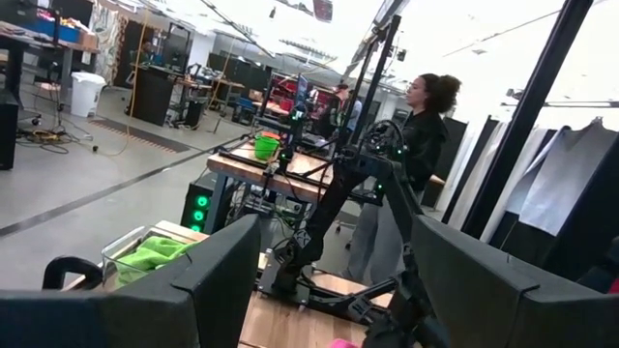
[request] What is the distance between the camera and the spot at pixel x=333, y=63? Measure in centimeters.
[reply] 519.8 cm.
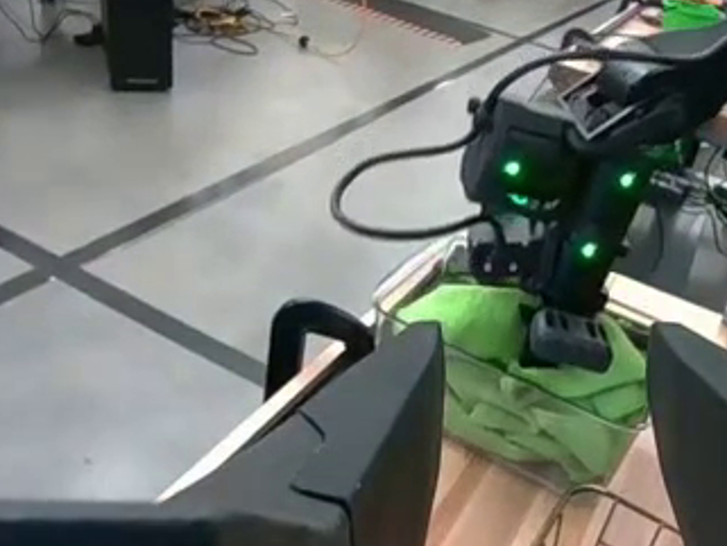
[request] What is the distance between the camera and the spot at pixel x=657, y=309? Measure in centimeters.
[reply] 78.7 cm.
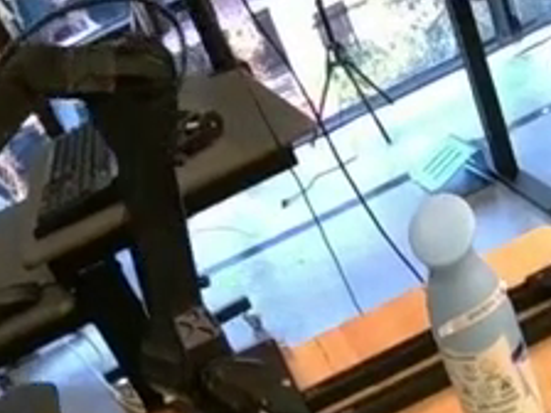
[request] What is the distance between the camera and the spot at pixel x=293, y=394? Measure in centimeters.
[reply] 77.9 cm.
